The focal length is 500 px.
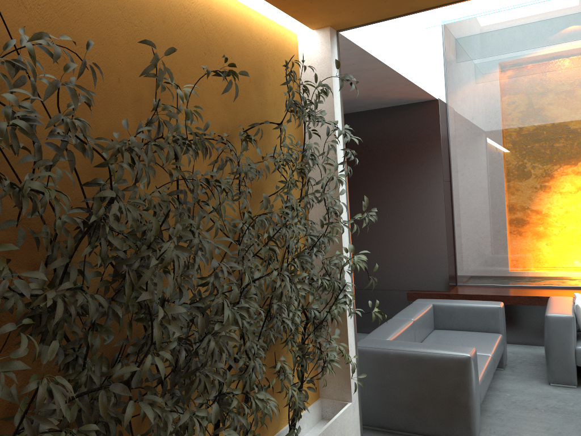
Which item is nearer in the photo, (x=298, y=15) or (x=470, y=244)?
(x=298, y=15)

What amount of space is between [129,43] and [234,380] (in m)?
1.58

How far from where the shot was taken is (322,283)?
323 cm

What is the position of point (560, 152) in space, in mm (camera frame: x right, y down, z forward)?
(3237, -785, 6024)

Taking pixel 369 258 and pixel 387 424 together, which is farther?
pixel 369 258

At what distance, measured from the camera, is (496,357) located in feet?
14.9

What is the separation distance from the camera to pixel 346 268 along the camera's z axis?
3.52 m

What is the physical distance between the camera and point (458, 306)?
207 inches

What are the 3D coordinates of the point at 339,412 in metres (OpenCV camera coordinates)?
(0.33, 1.29, 3.35)

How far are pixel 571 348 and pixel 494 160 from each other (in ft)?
8.79

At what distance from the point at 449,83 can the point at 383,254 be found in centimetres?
240

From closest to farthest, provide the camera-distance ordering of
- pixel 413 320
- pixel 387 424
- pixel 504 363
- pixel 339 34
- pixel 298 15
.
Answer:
pixel 298 15 → pixel 339 34 → pixel 387 424 → pixel 413 320 → pixel 504 363

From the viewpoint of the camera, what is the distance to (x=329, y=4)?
3.06m

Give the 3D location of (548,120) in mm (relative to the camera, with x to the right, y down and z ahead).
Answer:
(3111, -1181, 6070)

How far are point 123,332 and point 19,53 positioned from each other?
1.12 m

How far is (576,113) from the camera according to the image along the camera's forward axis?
5.92 metres

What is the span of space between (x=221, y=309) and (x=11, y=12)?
1.27m

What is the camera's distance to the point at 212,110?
105 inches

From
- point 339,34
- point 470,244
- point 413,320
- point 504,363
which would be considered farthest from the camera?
point 470,244

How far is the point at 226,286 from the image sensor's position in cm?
200

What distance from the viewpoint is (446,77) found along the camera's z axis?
6613 mm

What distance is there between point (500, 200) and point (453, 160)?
793 mm

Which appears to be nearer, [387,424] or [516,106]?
[387,424]
